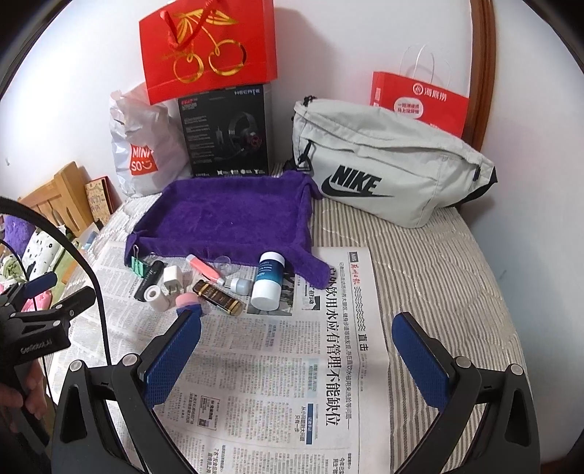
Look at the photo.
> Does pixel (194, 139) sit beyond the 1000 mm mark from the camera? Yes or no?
No
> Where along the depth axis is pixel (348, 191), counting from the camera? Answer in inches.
About 16.1 in
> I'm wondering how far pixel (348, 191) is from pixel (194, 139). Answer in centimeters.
About 38.5 cm
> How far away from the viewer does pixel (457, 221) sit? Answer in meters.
About 0.418 m
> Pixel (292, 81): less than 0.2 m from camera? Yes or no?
No
